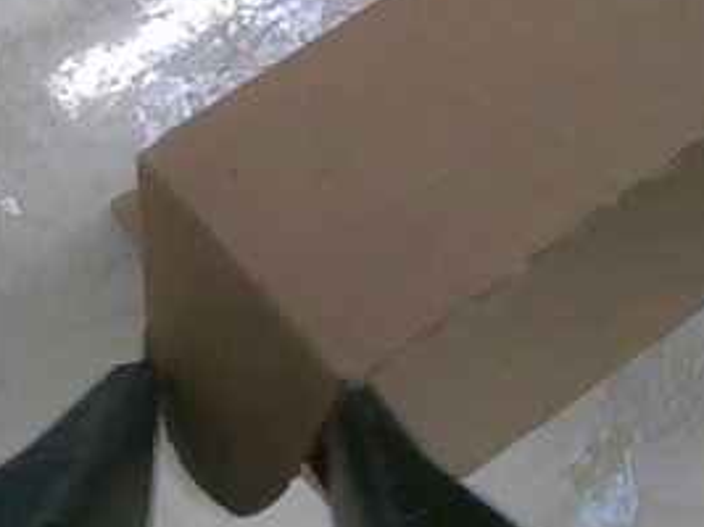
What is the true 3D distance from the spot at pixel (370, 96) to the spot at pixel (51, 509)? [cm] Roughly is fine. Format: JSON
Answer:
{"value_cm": 8}
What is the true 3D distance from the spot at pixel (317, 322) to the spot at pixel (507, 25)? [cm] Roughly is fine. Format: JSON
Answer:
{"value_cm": 6}
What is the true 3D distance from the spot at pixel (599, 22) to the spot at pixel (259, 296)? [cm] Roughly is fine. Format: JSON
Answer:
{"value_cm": 6}
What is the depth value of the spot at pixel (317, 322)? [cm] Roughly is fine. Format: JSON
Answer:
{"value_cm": 12}
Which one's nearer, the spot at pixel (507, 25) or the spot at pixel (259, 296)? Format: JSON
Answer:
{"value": "spot at pixel (259, 296)"}
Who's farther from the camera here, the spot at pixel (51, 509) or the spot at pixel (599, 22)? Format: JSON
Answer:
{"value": "spot at pixel (599, 22)"}
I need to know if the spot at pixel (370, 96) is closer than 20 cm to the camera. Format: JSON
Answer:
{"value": true}
